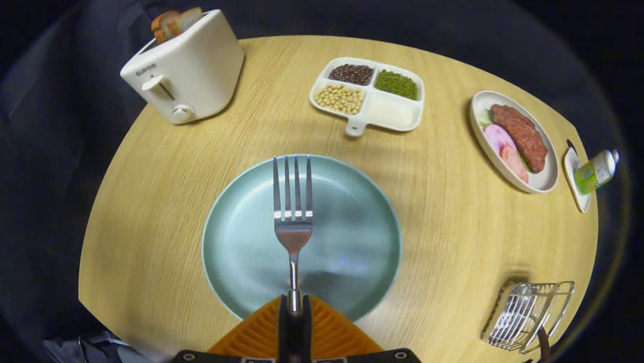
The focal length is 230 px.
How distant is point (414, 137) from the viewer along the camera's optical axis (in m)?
0.291

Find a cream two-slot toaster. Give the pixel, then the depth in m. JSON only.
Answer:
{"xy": [186, 72], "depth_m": 0.224}

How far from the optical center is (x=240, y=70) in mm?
369

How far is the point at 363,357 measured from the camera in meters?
0.059

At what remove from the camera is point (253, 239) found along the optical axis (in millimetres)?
230

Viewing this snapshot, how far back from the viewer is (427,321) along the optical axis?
0.630ft

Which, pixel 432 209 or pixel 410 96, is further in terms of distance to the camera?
pixel 410 96

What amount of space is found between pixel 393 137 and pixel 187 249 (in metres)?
0.316

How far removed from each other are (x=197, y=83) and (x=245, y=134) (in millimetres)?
113

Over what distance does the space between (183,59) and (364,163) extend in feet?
0.907

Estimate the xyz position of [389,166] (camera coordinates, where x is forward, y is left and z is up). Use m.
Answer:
(0.275, -0.084, 0.022)

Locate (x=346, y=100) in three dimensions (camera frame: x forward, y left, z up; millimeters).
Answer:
(311, -37, 136)

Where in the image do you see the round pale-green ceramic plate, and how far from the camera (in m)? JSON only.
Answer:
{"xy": [235, 266], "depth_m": 0.214}

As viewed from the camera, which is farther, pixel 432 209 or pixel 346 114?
pixel 346 114

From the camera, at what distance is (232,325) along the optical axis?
19.4 cm

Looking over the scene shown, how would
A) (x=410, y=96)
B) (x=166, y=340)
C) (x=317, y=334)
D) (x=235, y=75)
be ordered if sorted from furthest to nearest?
(x=235, y=75) → (x=410, y=96) → (x=166, y=340) → (x=317, y=334)

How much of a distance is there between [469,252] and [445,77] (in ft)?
1.198

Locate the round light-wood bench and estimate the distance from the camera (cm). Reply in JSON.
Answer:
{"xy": [443, 225], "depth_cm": 23.8}

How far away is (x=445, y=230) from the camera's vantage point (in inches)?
9.26

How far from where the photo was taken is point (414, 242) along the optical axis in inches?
9.19

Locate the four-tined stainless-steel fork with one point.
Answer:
(293, 215)

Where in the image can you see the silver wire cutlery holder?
(527, 315)
